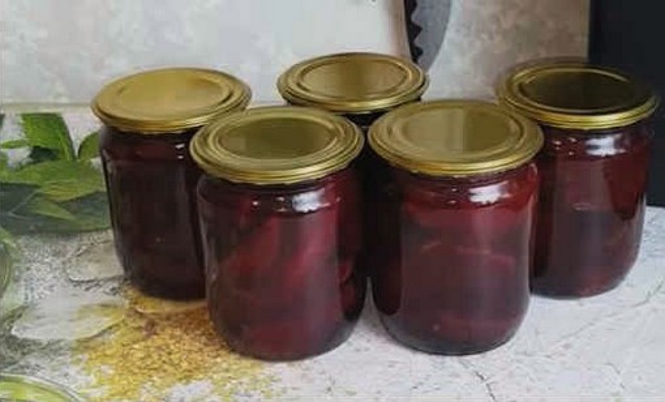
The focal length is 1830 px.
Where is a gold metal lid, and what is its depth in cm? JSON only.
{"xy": [455, 137], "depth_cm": 94.5}
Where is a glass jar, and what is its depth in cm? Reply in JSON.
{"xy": [282, 230], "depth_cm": 92.7}
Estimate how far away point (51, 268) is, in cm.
106.8
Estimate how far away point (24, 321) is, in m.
1.01
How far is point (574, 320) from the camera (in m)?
0.99
